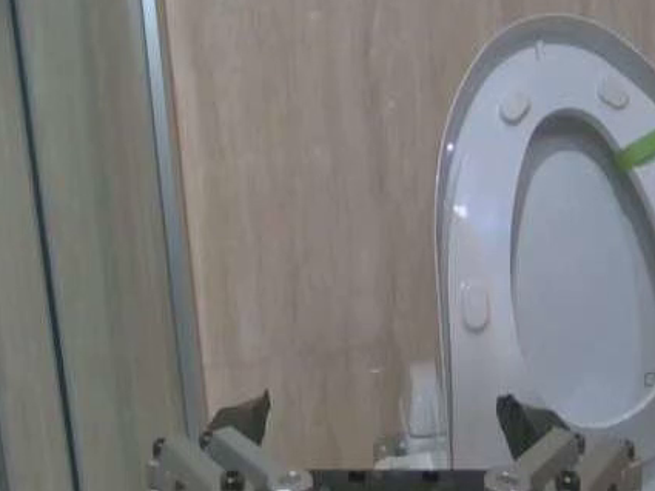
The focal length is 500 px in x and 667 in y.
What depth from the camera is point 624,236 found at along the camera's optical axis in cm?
63.3

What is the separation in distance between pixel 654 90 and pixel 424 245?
0.416 metres

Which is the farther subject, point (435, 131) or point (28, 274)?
point (435, 131)

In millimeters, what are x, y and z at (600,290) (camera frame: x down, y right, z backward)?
(45, 365, -640)

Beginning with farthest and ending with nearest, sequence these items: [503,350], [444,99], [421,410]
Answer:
1. [444,99]
2. [421,410]
3. [503,350]

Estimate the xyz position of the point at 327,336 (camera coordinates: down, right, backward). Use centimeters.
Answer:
(12.8, 0.0, -93.5)

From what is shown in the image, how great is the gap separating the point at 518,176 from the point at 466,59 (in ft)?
1.107

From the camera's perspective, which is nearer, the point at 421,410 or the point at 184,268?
the point at 421,410

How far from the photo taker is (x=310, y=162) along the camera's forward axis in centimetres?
91.5

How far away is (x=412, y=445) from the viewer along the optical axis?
76.4 cm

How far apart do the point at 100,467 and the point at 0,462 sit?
0.142 m

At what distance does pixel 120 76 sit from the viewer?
81.7 centimetres

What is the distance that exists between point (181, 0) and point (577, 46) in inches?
25.64

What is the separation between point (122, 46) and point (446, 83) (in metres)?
0.545

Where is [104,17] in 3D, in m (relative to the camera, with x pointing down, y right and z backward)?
(-0.257, -0.335, -0.780)

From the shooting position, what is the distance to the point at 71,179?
0.680 m

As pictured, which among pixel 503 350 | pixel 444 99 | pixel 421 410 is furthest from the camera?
pixel 444 99

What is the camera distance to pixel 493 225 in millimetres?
604

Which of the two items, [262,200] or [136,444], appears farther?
[262,200]

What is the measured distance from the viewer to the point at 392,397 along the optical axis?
3.071 ft

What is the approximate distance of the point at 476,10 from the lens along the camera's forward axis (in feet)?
2.904

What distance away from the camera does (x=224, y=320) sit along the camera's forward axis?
0.947 m

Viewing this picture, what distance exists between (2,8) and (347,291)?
0.590 meters
